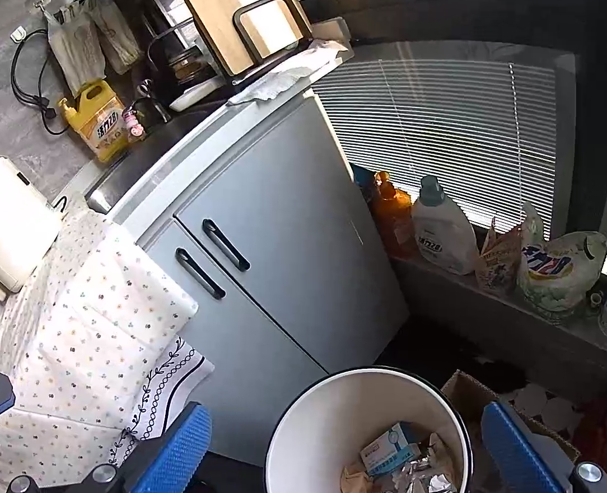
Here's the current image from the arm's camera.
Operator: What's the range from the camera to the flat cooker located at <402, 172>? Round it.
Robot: I can't find the flat cooker in this picture.
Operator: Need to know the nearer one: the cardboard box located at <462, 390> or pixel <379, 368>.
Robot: Pixel <379, 368>
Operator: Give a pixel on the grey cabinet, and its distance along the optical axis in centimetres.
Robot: <283, 267>, 67 centimeters
